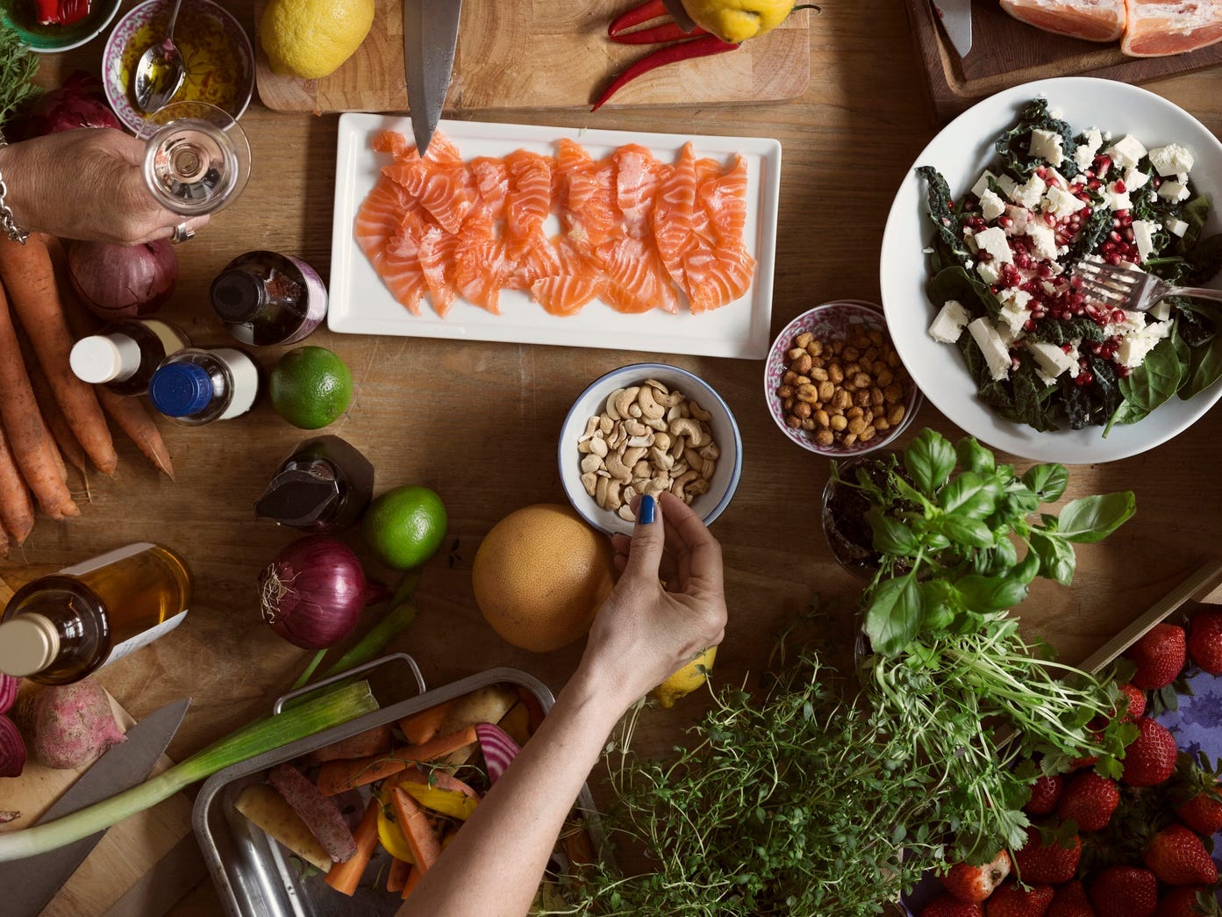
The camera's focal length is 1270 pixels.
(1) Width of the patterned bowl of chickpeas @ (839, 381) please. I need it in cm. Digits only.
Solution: 11.8
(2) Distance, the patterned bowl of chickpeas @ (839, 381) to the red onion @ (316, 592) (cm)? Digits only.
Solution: 43.0
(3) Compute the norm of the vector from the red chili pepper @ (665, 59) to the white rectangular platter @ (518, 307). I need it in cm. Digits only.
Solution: 22.4
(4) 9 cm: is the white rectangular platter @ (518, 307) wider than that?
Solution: Yep
